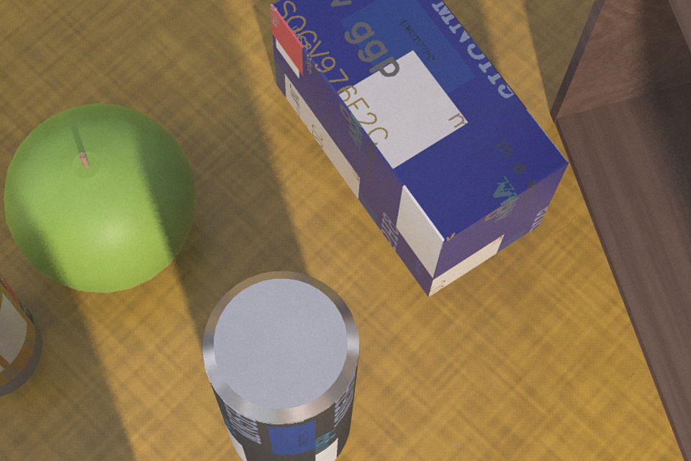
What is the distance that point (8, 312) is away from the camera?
50.0 centimetres

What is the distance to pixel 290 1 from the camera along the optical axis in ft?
1.755

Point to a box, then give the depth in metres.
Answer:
(417,127), 0.517 metres

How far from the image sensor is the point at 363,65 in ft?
1.724

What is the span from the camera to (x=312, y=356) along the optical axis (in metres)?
0.425

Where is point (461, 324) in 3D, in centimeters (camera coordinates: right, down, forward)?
(5.2, 4.2, 56.9)

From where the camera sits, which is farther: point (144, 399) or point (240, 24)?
point (240, 24)

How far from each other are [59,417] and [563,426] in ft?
0.717

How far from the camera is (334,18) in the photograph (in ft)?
1.748

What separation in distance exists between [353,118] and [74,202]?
0.117m

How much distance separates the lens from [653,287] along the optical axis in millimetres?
570

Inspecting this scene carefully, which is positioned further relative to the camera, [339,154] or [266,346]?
[339,154]

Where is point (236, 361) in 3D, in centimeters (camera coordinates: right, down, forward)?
(-3.6, 4.4, 42.4)

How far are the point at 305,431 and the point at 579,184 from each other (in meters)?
0.213

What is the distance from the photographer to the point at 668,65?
57.6 cm

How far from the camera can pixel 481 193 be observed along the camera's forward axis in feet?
1.665

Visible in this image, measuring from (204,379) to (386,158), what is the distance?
13.1cm
